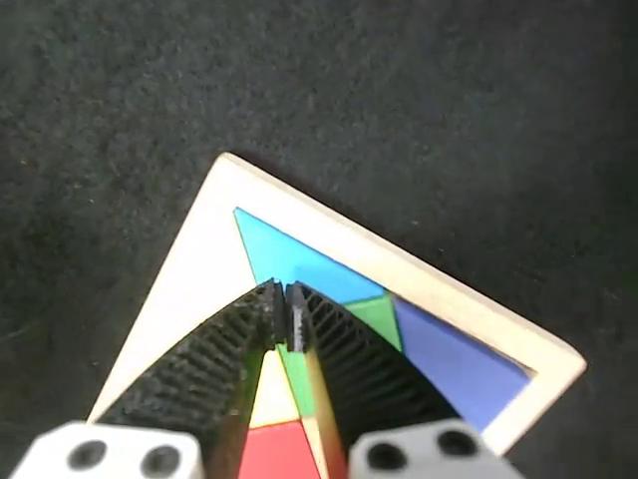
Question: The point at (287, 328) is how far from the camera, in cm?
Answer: The camera is 12.4 centimetres from the point at (287, 328).

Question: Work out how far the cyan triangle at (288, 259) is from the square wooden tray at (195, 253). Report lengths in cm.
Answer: Straight line: 3.0 centimetres.

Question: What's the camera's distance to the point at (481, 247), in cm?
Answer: 13.9 centimetres or so.

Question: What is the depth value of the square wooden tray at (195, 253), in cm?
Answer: Approximately 14.2 centimetres.

